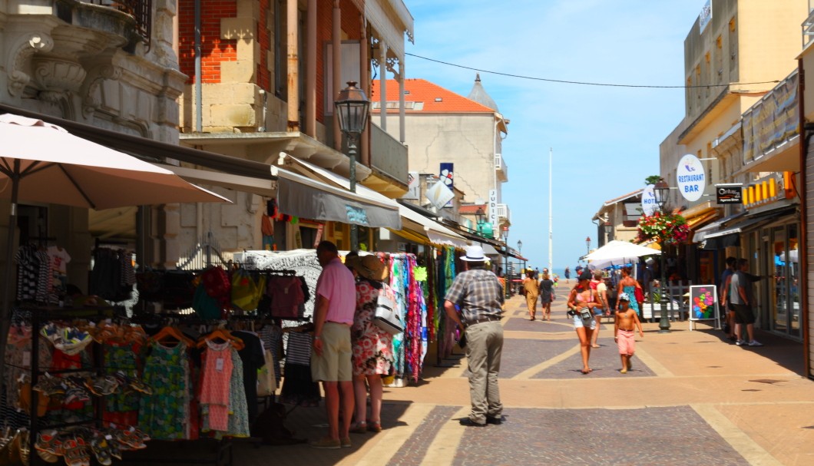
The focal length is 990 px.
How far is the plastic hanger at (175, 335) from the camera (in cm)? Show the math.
Endpoints: (151, 338), (194, 343)
Actual span: about 33.2 cm
Span in the image = sqrt((194 - 151)^2 + (343 - 338)^2) = 43 px
Depth = focal length * actual span / span in the image = 990 * 33.2 / 43 = 764.4 cm
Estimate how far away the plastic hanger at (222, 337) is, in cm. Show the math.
Endpoints: (199, 340), (244, 345)
Actual span: about 35.1 cm
Span in the image = sqrt((244 - 199)^2 + (345 - 340)^2) = 45 px
Depth = focal length * actual span / span in the image = 990 * 35.1 / 45 = 772.2 cm
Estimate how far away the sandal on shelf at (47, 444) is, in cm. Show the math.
Endpoints: (49, 429), (49, 462)
Actual span: about 22.7 cm
Span in the image = 462 - 429 = 33 px
Depth = focal length * actual span / span in the image = 990 * 22.7 / 33 = 681.0 cm
